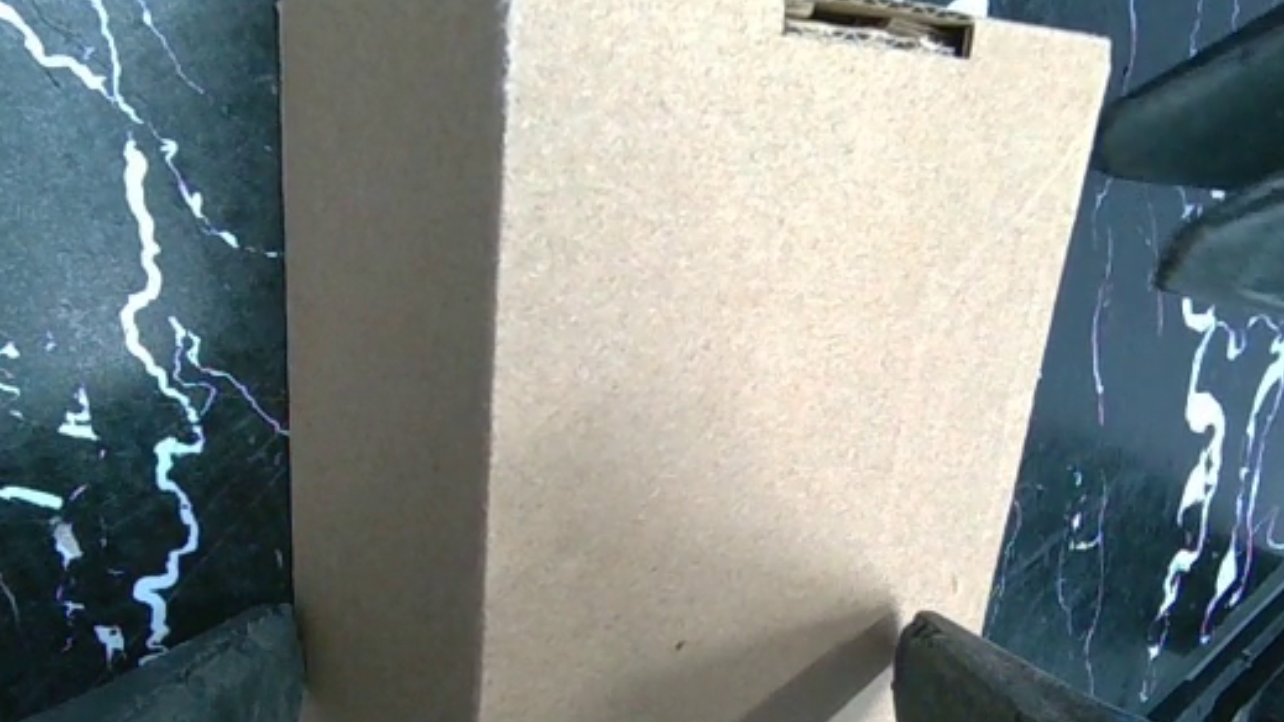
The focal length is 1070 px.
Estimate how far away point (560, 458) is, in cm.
10.5
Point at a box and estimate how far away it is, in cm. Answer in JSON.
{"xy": [684, 189], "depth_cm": 10.2}
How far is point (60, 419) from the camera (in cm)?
12.4
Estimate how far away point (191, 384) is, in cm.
13.2
